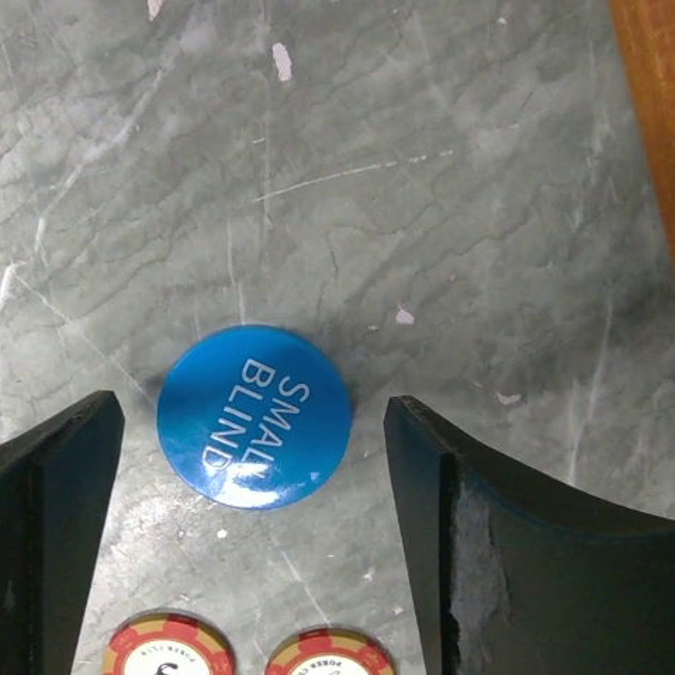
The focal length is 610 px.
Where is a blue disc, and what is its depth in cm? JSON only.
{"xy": [255, 414], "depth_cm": 15.5}
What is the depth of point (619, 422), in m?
0.160
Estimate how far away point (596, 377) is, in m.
0.157
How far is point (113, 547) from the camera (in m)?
0.174
